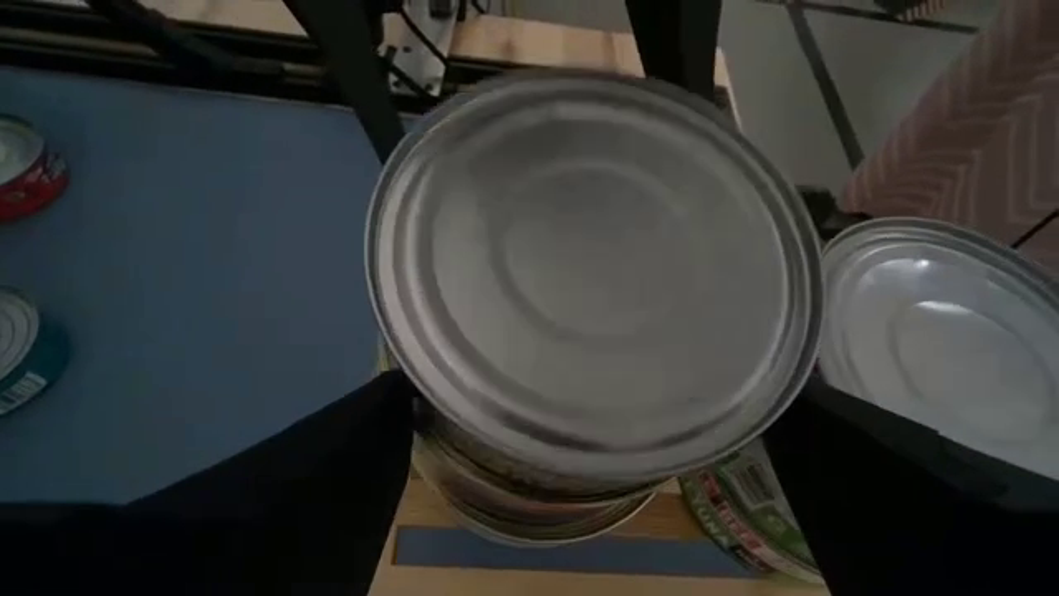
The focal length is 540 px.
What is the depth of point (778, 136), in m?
1.908
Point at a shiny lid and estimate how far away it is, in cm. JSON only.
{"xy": [20, 320], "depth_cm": 34.1}
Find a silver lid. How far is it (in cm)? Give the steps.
Position in the image: (593, 257)
Edge pixels: (367, 253), (820, 299)
Apparent size = sqrt((820 - 367)^2 + (299 - 253)^2) = 455 px
Actual size ≈ 7.8 cm
Distance from the camera = focal length * actual size / apparent size = 540 * 7.8 / 455 = 9.3 cm
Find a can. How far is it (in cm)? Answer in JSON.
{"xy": [35, 174], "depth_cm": 40.9}
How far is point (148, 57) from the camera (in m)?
0.513
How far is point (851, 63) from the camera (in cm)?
223.1
